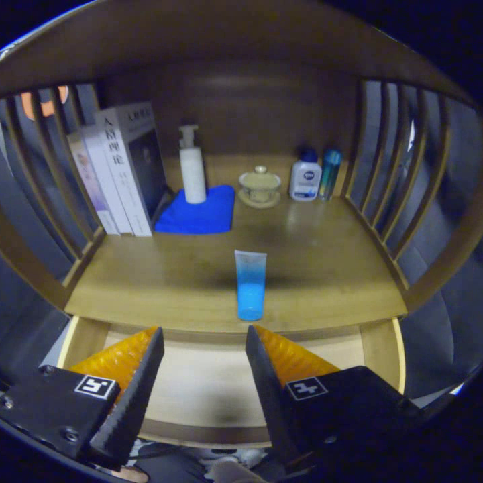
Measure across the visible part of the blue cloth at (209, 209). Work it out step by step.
Actual span ~ 12.9 cm
Edges: (166, 209), (233, 209)
Apparent span = 233 - 166 = 67 px
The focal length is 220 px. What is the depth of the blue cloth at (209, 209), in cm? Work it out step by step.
Distance = focal length * actual span / apparent span = 220 * 12.9 / 67 = 42.4 cm
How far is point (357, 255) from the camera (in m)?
0.301
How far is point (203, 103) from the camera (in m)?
0.317
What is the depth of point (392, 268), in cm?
25.8
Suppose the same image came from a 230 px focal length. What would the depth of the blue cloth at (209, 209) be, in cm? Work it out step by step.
Distance = focal length * actual span / apparent span = 230 * 12.9 / 67 = 44.3 cm
